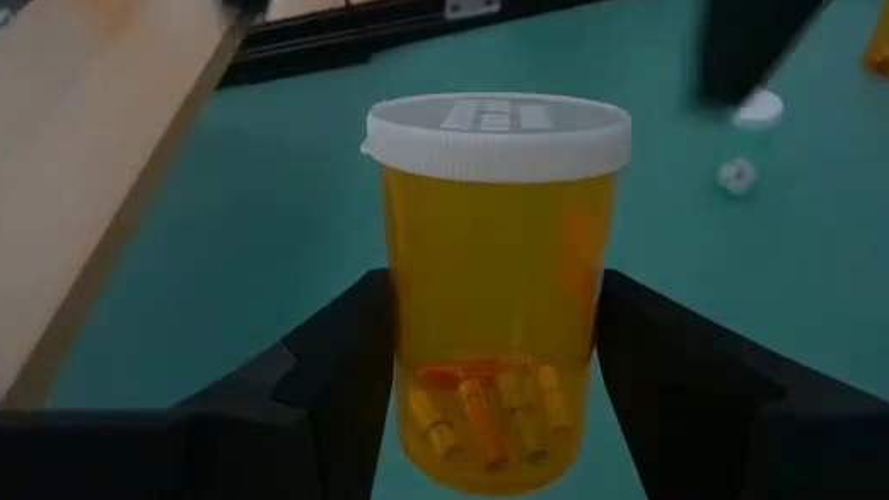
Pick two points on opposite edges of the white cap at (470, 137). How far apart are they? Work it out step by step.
True span ≈ 4.1 cm
Edge pixels: (367, 137), (630, 137)
Span in pixels = 630 - 367 = 263 px
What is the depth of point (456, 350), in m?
0.09
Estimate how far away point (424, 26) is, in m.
0.51
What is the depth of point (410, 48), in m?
0.51
